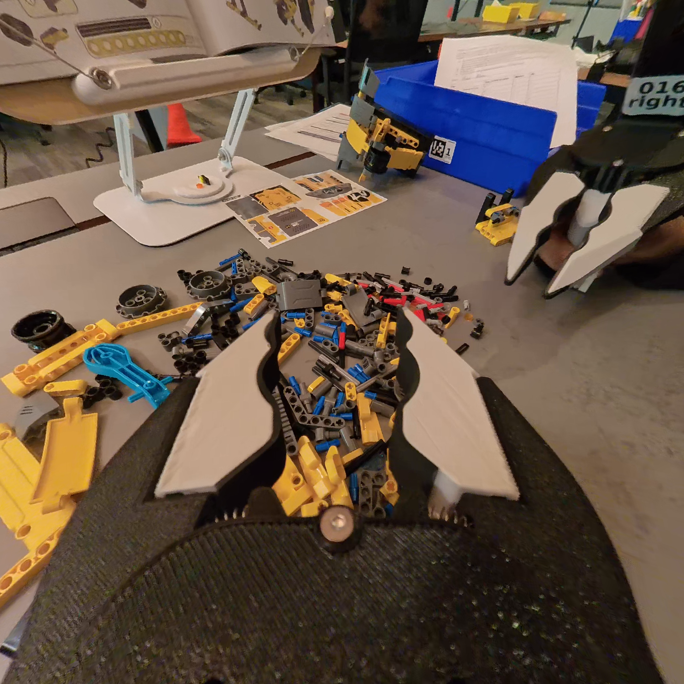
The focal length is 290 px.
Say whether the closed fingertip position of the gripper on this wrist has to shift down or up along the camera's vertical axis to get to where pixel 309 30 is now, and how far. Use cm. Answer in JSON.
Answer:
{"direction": "up", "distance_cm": 32.1}

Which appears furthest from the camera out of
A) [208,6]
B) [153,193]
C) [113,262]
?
[153,193]

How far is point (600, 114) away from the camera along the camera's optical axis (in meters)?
1.515

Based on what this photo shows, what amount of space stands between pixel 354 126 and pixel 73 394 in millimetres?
435

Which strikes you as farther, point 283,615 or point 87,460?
point 87,460

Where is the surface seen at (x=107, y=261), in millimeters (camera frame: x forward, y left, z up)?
(298, 244, 84)

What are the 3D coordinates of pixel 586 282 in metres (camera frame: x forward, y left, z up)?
(0.275, -0.234, 0.057)

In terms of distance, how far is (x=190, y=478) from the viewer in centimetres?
6.3

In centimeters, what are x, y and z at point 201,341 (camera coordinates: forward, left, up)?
(22.9, 11.2, 0.0)

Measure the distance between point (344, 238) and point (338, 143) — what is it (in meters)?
0.310

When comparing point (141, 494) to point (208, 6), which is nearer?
point (141, 494)

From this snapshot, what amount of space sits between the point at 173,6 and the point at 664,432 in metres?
0.483

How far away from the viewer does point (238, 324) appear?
0.821 feet

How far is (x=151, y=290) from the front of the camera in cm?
25.9

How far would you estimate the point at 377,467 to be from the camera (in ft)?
0.579

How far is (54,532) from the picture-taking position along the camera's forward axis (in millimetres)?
147

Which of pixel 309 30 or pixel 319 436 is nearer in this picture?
pixel 319 436

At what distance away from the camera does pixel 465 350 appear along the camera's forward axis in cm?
24.1

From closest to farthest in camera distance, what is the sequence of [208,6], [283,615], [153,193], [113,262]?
1. [283,615]
2. [208,6]
3. [113,262]
4. [153,193]

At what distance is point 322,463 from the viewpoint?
0.591 feet

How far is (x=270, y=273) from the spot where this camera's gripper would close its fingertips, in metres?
0.159

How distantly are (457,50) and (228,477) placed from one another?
2.524 feet

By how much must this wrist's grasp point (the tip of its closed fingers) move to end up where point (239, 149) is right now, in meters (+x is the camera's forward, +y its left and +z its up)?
(0.347, 0.178, 0.321)

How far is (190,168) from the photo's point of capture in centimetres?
43.3

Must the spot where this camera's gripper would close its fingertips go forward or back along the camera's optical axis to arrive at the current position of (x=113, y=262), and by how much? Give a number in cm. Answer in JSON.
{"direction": "forward", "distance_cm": 14.5}

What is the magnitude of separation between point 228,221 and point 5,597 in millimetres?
348

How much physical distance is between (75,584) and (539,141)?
0.510 meters
